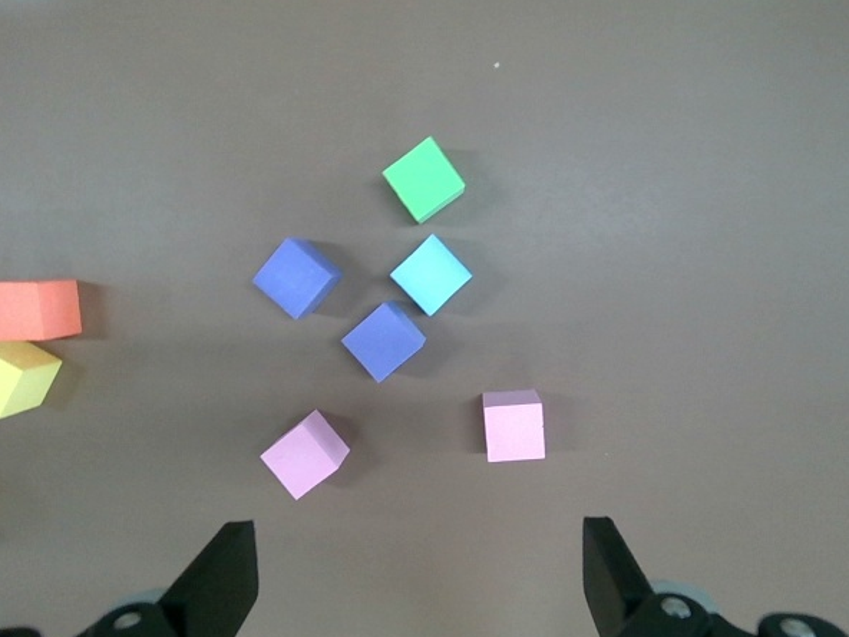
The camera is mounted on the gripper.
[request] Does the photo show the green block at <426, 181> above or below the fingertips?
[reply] above
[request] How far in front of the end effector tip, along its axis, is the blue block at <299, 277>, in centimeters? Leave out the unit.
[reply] 41.6
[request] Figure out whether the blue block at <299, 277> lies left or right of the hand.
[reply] left
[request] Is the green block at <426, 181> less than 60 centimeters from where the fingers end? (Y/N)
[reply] Y
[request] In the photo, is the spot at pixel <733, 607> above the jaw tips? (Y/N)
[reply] N
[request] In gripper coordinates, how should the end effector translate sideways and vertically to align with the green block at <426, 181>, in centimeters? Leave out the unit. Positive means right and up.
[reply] [-1.5, 15.7]
